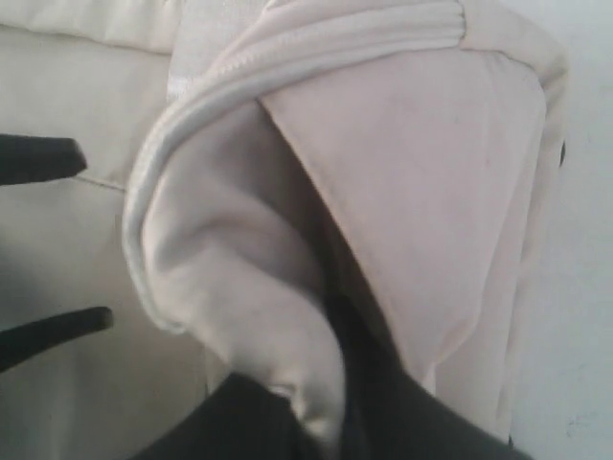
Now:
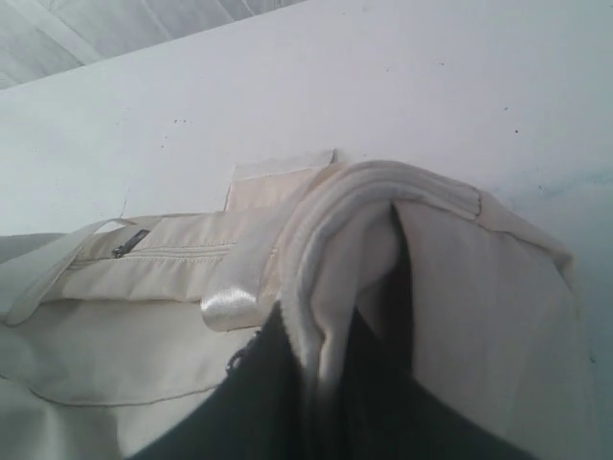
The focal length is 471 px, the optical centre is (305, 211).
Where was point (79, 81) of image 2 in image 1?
out of view
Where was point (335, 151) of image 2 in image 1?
out of view
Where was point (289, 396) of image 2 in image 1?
on the gripper
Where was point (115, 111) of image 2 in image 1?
out of view
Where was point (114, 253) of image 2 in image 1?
out of view
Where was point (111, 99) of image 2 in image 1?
out of view
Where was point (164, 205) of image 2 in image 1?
out of view
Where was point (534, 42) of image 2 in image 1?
out of view
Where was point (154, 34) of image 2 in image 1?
out of view
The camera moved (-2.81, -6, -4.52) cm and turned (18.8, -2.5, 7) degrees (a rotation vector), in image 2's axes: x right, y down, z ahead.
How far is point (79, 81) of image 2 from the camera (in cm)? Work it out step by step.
Same point in image 1: out of view, so can't triangulate
Depth by eye ≈ 73.4 cm
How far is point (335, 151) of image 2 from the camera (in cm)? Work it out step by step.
Same point in image 1: out of view, so can't triangulate
Depth by eye ≈ 43.1 cm
